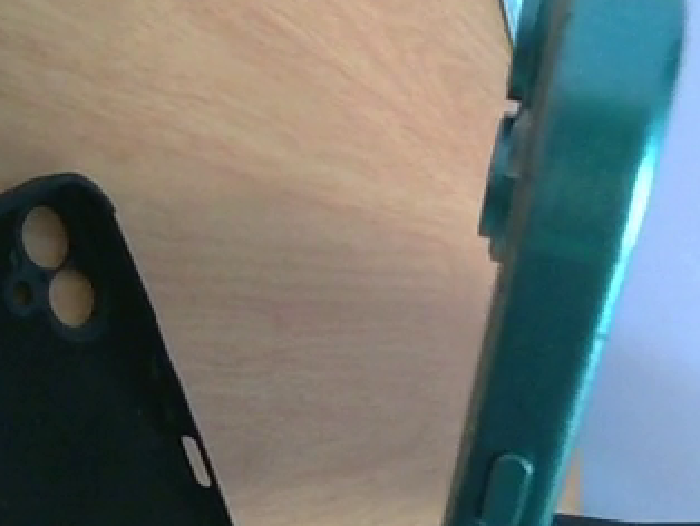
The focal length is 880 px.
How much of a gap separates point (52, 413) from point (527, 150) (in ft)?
0.63

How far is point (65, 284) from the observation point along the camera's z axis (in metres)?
0.24

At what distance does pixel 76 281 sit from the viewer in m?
0.24

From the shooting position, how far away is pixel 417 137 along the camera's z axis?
454 millimetres

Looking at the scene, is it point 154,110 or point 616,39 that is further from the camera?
point 154,110

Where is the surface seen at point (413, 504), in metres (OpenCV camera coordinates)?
(0.031, 0.120, 0.424)

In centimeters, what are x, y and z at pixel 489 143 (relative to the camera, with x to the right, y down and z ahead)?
(8.7, -7.3, 54.7)

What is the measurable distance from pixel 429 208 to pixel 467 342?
87 millimetres

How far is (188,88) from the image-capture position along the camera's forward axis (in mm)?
293

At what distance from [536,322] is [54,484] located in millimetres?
191

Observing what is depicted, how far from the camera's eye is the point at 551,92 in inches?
2.51

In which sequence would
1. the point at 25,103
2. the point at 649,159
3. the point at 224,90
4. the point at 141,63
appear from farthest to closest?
the point at 224,90
the point at 141,63
the point at 25,103
the point at 649,159

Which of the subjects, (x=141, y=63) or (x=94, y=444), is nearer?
(x=94, y=444)

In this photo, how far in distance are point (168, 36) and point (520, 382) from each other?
9.56 inches

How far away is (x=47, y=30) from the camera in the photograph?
242 mm

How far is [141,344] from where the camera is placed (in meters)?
0.26

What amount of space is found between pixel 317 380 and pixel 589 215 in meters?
0.29

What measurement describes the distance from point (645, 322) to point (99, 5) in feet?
1.92

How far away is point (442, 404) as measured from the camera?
1.513 ft

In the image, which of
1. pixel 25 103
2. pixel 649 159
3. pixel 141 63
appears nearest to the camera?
pixel 649 159

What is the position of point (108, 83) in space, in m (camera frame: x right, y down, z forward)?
(-0.070, -0.052, 0.261)

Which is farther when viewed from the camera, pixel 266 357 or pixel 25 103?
pixel 266 357

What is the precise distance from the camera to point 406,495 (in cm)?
41.9
